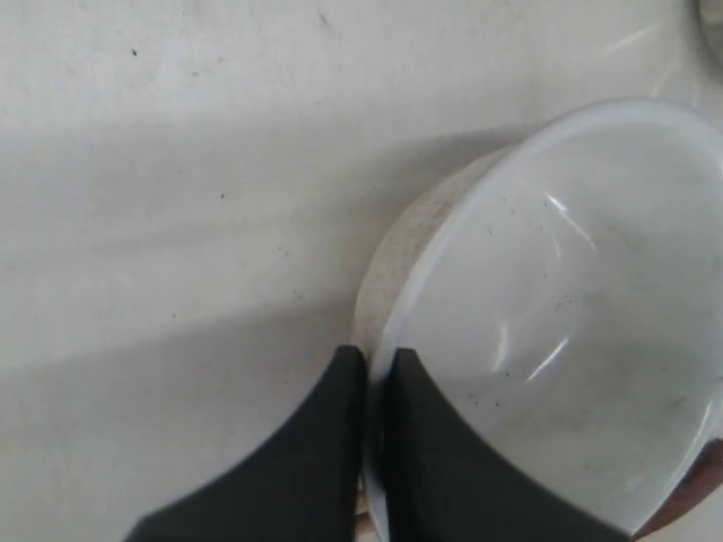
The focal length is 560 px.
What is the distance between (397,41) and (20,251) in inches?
4.74

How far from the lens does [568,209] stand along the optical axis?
0.556 ft

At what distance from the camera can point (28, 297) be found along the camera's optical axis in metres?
0.15

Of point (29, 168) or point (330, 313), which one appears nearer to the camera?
point (29, 168)

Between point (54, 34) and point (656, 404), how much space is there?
0.639 ft

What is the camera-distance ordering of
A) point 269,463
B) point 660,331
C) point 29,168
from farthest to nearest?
1. point 660,331
2. point 29,168
3. point 269,463

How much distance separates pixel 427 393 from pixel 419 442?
0.02 metres

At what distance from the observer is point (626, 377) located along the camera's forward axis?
0.571 feet

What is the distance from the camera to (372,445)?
0.10 metres

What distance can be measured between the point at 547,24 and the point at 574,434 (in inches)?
5.09

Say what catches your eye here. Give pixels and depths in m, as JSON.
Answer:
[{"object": "round white bowl", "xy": [565, 328], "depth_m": 0.183}]

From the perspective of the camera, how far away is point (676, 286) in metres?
0.16

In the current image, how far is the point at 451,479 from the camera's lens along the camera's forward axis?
0.07m

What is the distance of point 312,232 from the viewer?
17.2 cm

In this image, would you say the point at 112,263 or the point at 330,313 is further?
the point at 330,313

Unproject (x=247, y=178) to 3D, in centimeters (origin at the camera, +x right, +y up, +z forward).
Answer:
(-3.3, 2.0, 16.3)

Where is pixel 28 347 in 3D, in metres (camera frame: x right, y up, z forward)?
(-0.091, -0.027, 0.155)

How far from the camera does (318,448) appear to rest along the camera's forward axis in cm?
7.8
